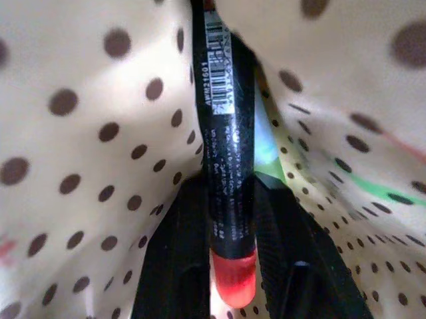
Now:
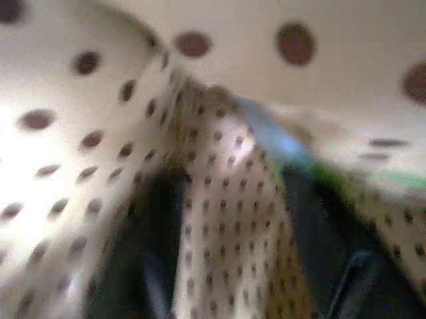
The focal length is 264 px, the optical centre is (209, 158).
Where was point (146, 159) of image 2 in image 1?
[188, 142]
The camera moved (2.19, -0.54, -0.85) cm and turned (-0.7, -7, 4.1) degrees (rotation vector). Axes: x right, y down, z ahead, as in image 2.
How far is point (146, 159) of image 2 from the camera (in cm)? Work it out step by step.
Same point in image 1: (188, 142)
Lens distortion: small
Without the rotation = (188, 142) rotated by (0.7, 7, -4.1) degrees = (219, 139)
Shift in x = 219 - 146 = 73 px
Pixels from centre = 219 - 209 = 10 px
Depth = (focal length * move right - pixels from centre * move ahead) / shift = (264 * 2.19 - 10 * (-0.85)) / 73 = (578.16 - (-8.5)) / 73 = 586.66 / 73 = 8.0 cm
